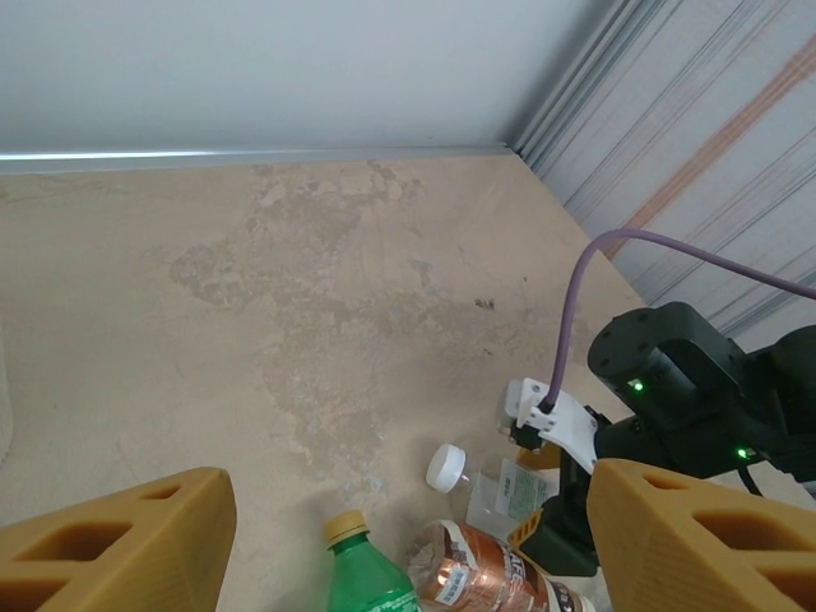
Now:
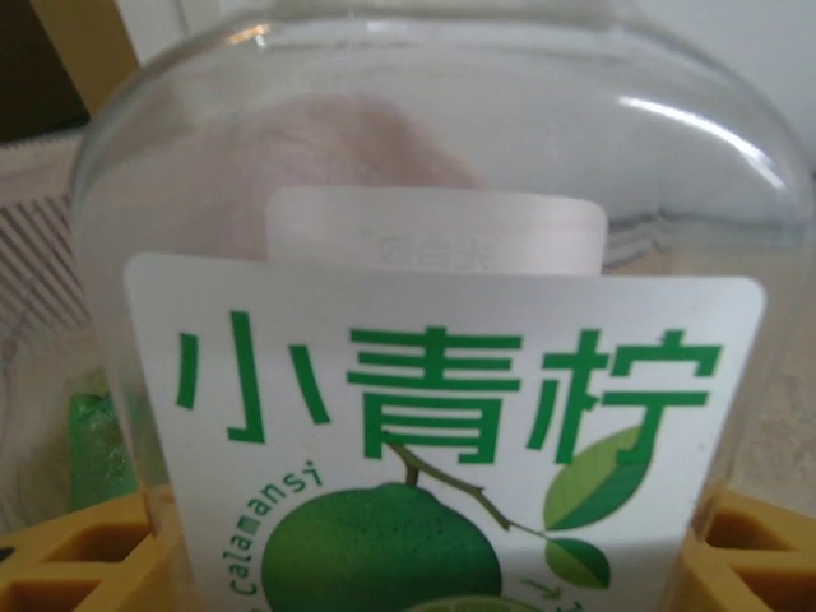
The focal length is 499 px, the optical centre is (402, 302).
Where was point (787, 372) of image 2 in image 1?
[422, 261]
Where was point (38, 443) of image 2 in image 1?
out of view
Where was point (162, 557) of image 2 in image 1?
on the gripper
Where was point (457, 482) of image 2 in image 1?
out of view
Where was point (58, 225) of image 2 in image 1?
out of view
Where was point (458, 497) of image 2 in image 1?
out of view
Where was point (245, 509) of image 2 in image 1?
moved
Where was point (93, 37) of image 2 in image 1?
out of view
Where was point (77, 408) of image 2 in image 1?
out of view
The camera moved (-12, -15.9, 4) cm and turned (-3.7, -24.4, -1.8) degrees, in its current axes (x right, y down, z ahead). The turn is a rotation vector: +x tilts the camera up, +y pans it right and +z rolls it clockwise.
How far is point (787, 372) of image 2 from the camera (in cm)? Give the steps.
Same point in image 1: (422, 261)
Lens distortion: small
Corrected for the turn = (422, 261) rotated by (3.7, 24.4, 1.8) degrees = (656, 225)
Disparity in y = 225 - 372 = -147 px
Pixels from centre = 225 - 302 = -77 px
Depth = (focal length · move down - pixels from centre · move ahead) / disparity = (499 · (-15.9) - (-77) · 4) / (-147) = (-7934.1 - (-308)) / (-147) = -7626.1 / (-147) = 51.9 cm
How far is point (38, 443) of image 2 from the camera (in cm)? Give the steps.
Same point in image 1: out of view, so can't triangulate
Depth by eye ≈ 25.6 cm
